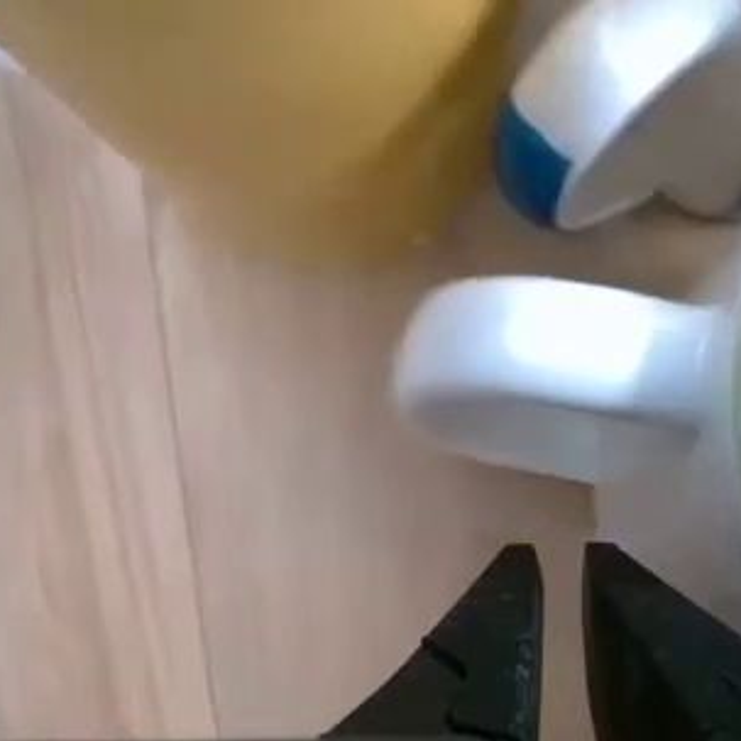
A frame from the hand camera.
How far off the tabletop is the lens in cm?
21.5

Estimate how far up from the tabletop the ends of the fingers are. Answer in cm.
10.5

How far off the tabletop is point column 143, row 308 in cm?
0.0

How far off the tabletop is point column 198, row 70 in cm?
12.3

